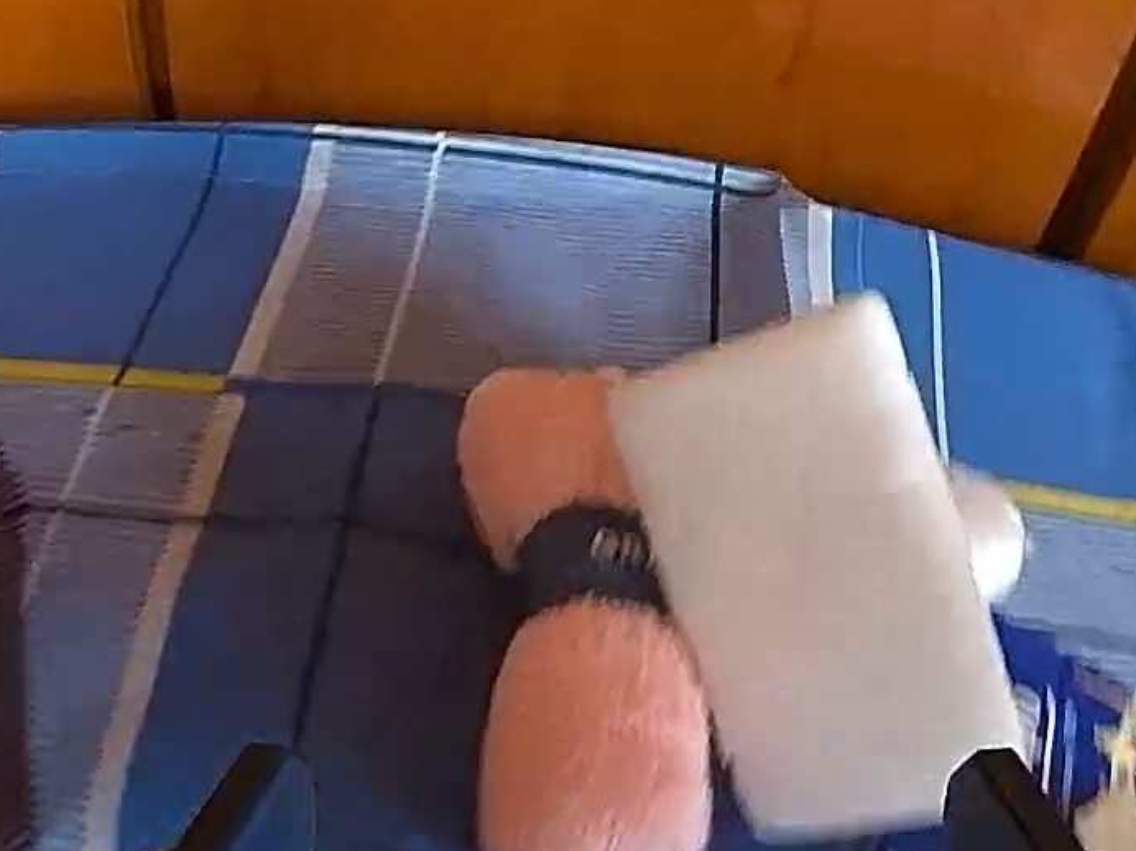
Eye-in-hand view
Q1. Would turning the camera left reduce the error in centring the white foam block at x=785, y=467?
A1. No.

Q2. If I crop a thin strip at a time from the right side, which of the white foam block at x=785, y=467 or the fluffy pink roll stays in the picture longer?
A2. The fluffy pink roll.

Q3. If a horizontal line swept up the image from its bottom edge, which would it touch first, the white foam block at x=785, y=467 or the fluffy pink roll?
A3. The fluffy pink roll.

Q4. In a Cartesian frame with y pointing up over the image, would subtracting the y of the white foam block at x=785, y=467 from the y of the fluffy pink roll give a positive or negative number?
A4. Negative.

